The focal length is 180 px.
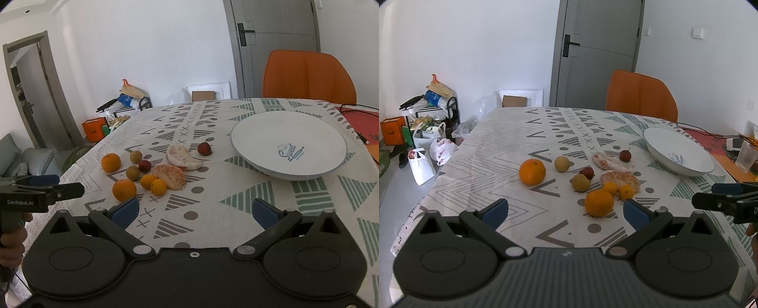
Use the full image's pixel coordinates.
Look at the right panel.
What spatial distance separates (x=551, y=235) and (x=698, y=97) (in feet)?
4.217

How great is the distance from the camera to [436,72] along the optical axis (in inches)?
51.87

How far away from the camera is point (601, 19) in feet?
4.366

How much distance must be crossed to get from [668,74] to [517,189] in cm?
151.9

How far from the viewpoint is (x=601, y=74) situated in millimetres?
1667

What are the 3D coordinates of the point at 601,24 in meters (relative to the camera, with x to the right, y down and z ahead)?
(0.337, -1.332, 1.368)

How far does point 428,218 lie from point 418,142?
1.774 m

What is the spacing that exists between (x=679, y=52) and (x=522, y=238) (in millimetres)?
1553

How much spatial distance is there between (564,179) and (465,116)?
183.4 cm

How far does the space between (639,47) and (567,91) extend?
95.7 cm

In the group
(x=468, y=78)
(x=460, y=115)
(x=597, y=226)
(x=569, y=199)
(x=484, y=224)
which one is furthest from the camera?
(x=460, y=115)

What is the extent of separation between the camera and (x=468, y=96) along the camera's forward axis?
1.559 meters

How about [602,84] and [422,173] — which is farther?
[602,84]

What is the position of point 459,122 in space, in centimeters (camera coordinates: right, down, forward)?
(-118.8, -39.6, 163.9)

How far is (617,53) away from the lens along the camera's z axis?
1.557m

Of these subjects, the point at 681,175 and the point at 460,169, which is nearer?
the point at 460,169

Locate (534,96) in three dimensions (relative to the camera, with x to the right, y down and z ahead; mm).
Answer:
(-333, -622, 1687)

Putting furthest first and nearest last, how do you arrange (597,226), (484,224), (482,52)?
(482,52)
(597,226)
(484,224)

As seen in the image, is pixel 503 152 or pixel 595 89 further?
pixel 595 89

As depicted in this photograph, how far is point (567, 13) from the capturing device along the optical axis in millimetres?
1267

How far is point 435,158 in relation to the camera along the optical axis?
4.007 ft

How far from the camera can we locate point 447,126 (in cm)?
145.4

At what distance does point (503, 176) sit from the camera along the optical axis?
27.5cm
